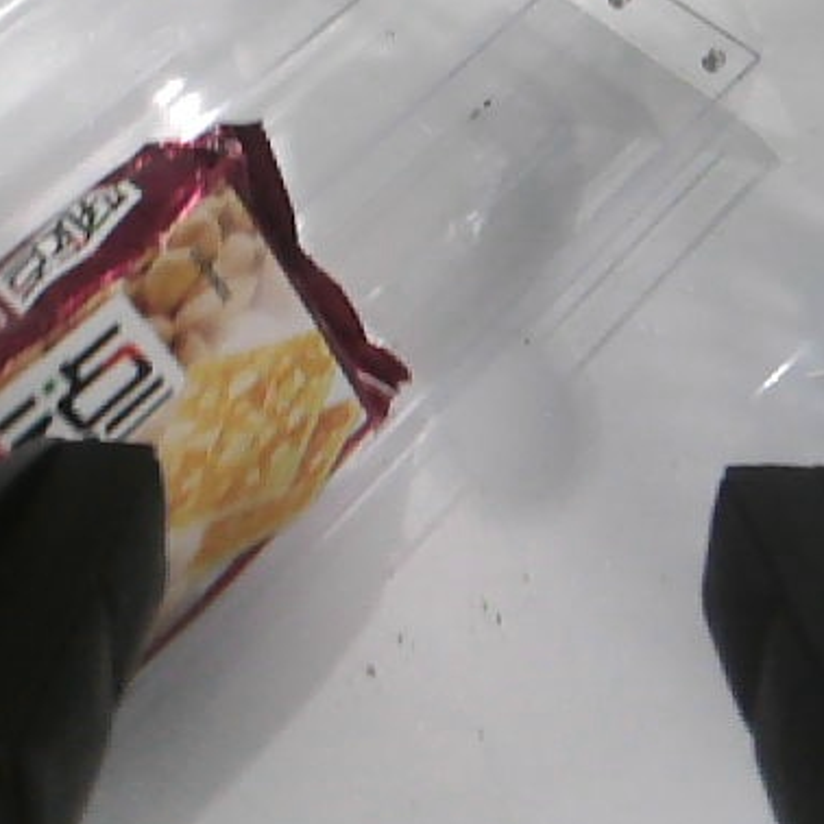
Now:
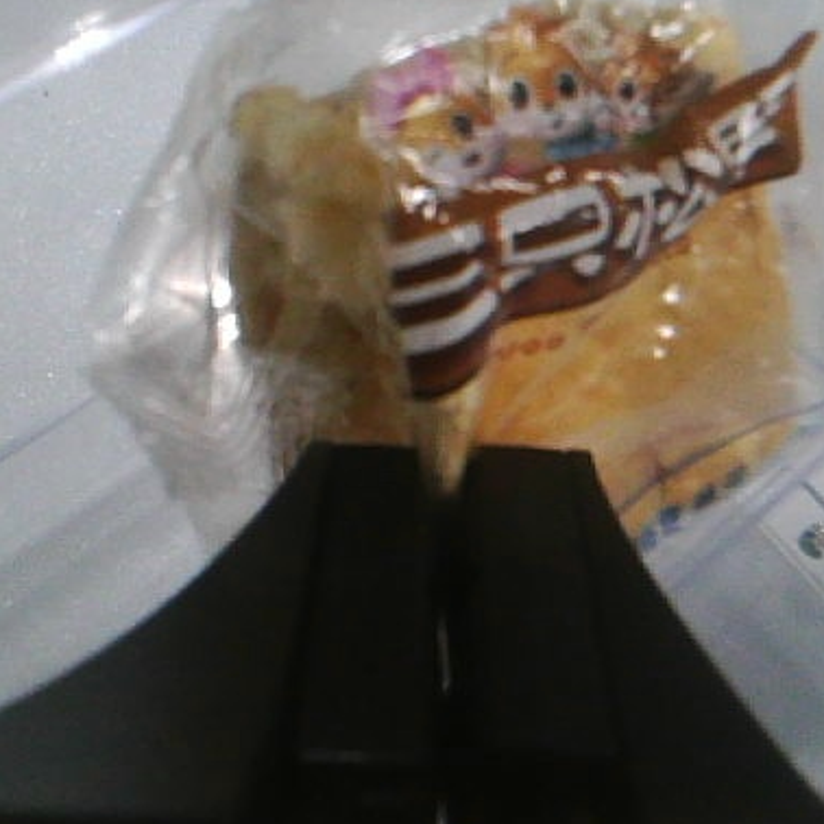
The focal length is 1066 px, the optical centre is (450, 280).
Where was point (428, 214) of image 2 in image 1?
out of view
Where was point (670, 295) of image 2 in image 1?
out of view
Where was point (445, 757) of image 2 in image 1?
out of view
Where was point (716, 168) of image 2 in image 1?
out of view
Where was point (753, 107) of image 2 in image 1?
out of view
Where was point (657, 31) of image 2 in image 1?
out of view
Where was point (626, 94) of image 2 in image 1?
out of view
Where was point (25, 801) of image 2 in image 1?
on the gripper
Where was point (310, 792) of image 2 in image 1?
on the gripper
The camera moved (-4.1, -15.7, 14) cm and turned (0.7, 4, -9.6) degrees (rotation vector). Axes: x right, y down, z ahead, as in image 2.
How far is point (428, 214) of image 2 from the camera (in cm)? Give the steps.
Same point in image 1: out of view, so can't triangulate
Depth: about 11.5 cm
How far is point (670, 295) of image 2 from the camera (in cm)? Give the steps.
Same point in image 1: out of view, so can't triangulate
Depth: about 14.1 cm
